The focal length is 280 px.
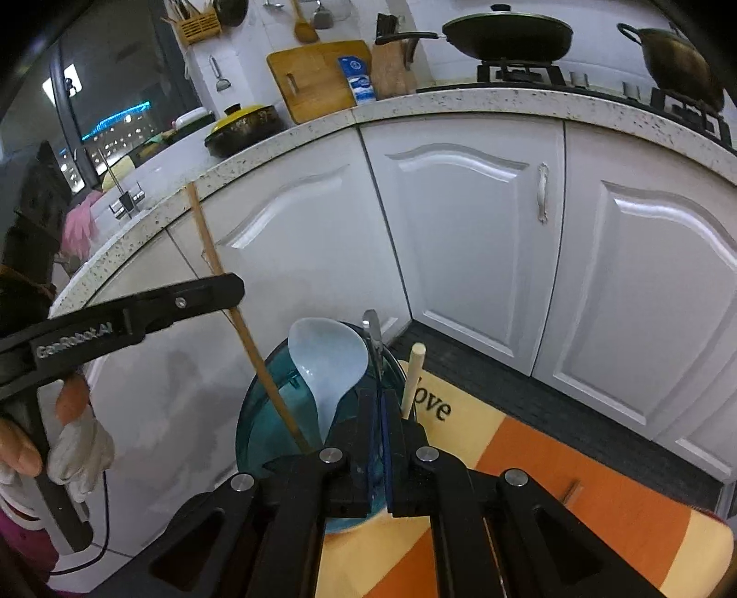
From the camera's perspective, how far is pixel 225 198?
0.424m

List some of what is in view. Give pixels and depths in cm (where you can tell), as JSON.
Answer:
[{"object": "metal utensil", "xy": [374, 335]}, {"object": "blue cup", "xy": [272, 428], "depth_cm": 18.2}]

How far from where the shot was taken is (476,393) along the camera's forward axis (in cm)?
77.6

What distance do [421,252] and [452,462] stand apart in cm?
69.2

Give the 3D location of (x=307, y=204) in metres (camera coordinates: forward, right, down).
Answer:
(0.551, -0.134, -0.259)

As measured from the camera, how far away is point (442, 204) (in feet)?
1.809

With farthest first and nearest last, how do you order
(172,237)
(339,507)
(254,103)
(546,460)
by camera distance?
(254,103), (172,237), (546,460), (339,507)

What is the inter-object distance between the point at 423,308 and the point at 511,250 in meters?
0.429

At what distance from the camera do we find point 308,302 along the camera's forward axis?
2.175ft

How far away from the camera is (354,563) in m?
0.183

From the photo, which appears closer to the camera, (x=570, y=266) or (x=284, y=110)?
(x=570, y=266)

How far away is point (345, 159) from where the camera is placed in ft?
1.838

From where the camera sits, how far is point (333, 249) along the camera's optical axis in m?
0.652

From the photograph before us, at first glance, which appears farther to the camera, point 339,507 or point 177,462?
point 177,462

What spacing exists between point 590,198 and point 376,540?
523 millimetres

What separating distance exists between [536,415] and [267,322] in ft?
2.419

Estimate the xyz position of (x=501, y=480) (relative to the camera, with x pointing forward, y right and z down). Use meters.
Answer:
(0.064, 0.036, 0.042)

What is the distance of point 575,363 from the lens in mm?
550
